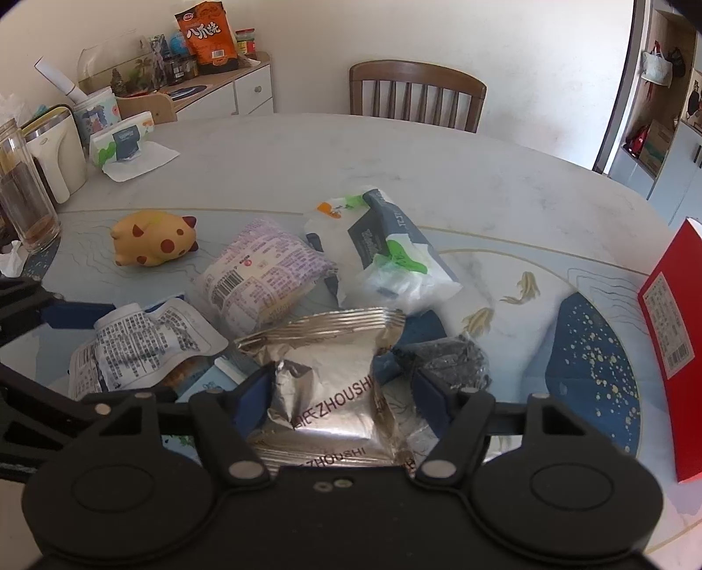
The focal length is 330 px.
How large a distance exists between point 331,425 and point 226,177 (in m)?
0.33

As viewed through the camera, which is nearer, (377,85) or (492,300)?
(492,300)

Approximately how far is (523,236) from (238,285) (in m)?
0.27

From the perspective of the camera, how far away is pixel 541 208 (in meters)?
0.33

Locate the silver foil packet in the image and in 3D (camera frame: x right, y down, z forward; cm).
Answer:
(333, 385), at (-0.5, 3.5, 13.4)

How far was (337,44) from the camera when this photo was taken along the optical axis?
84.2cm

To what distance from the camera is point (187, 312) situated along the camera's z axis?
0.657 ft

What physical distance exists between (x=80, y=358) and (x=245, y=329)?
11.8 centimetres

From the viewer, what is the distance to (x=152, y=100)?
1.625 ft

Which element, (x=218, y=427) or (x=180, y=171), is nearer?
(x=218, y=427)

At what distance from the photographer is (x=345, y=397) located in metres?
0.13

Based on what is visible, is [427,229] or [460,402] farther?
[427,229]

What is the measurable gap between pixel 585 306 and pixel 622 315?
5.1 cm

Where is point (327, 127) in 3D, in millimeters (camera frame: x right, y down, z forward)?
(-26, -266, 450)

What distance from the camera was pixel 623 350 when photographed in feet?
0.66

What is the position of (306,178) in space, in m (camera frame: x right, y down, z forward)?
(-0.043, -0.136, 0.344)

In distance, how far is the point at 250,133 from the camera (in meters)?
0.44

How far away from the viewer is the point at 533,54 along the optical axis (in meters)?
0.71
